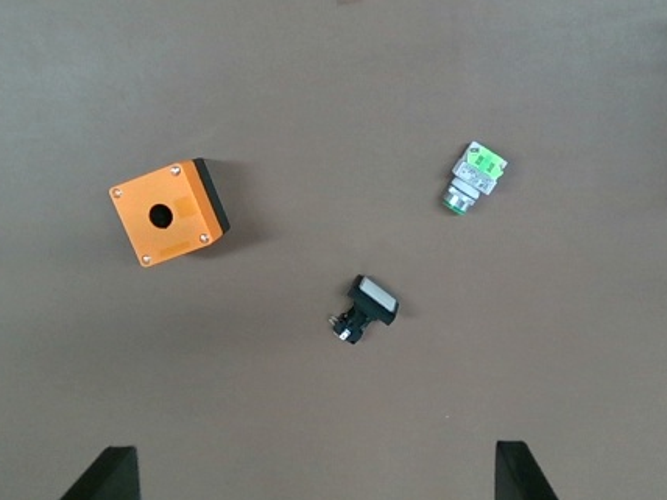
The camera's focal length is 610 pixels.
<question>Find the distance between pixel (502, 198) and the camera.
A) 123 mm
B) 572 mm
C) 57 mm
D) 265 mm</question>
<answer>B)</answer>
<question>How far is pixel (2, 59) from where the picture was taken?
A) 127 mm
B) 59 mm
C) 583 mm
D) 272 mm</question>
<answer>C)</answer>
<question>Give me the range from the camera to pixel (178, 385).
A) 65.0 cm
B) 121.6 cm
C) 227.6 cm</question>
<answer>A)</answer>
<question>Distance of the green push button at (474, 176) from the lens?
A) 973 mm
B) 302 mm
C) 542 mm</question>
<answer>C)</answer>
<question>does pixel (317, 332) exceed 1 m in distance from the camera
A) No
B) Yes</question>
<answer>A)</answer>
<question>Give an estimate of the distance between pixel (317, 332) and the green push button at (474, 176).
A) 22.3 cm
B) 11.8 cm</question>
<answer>A)</answer>
